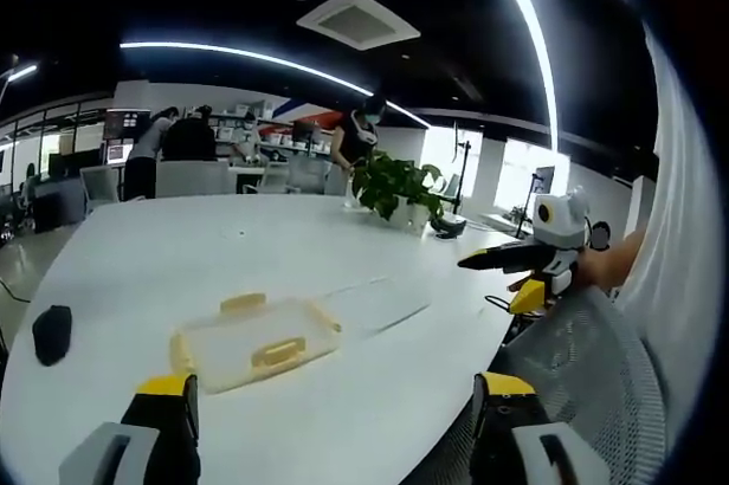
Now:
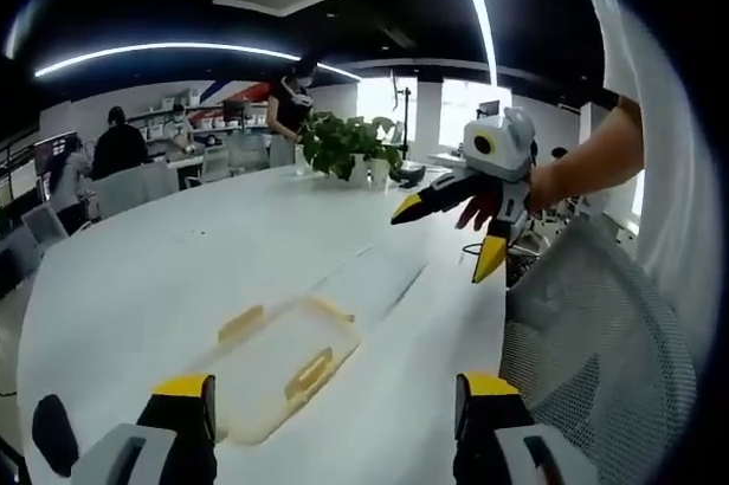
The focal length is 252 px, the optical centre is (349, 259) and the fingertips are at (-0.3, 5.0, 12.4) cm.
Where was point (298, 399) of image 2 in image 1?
[263, 371]
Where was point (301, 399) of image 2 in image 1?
[266, 372]
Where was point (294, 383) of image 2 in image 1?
[261, 354]
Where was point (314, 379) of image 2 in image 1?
[282, 358]
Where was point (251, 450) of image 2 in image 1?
[207, 395]
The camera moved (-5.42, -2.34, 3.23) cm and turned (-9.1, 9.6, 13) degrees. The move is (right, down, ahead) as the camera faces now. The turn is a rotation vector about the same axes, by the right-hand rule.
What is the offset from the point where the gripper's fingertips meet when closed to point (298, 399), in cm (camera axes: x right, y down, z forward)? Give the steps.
In image 1: (263, 371)
Lens distortion: large, but it mostly cancels out here
Without the rotation = (263, 371) rotated by (9.1, -9.6, -13) degrees = (244, 352)
Disparity in x = 244 − 298 = -54 px
Pixels from centre = 244 − 349 = -105 px
Depth = (focal length × move right − pixels from centre × move ahead) ÷ disparity = (252 × (-5.42) − (-105) × 3.23) ÷ (-54) = (-1365.84 − (-339.15)) ÷ (-54) = -1026.69 ÷ (-54) = 19.0 cm
Right of the camera ≈ -4.4 cm
Down from the camera ≈ 12.0 cm
Offset = (right, down, depth) − fingertips = (-4.4, 12.0, 19.0) − (-0.3, 5.0, 12.4) = (-4.1, 7.0, 6.6) cm
Between the fingers? no
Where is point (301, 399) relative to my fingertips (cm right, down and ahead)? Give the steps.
In image 1: (266, 372)
Lens distortion: large, but it mostly cancels out here
Without the rotation = (266, 372) rotated by (9.1, -9.6, -13) degrees = (247, 352)
Disparity in x = 247 − 301 = -54 px
Pixels from centre = 247 − 349 = -102 px
Depth = (focal length × move right − pixels from centre × move ahead) ÷ disparity = (252 × (-5.42) − (-102) × 3.23) ÷ (-54) = (-1365.84 − (-329.46)) ÷ (-54) = -1036.38 ÷ (-54) = 19.2 cm
Right of the camera ≈ -4.2 cm
Down from the camera ≈ 12.1 cm
Offset = (right, down, depth) − fingertips = (-4.2, 12.1, 19.2) − (-0.3, 5.0, 12.4) = (-3.9, 7.1, 6.8) cm
Between the fingers? no
